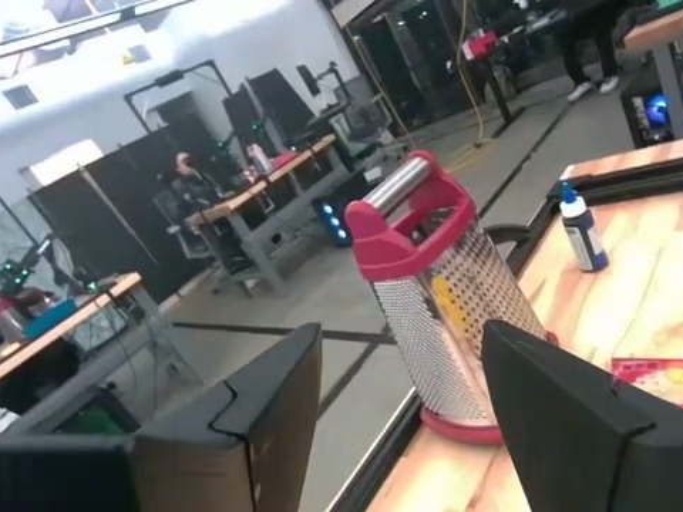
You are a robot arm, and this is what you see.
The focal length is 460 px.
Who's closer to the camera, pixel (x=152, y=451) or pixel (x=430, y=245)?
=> pixel (x=152, y=451)
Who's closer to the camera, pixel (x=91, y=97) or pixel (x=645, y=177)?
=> pixel (x=645, y=177)
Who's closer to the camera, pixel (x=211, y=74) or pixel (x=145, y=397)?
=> pixel (x=145, y=397)
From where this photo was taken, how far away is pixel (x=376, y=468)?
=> 45.5 centimeters
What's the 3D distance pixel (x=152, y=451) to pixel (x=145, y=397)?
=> 366.6 centimeters
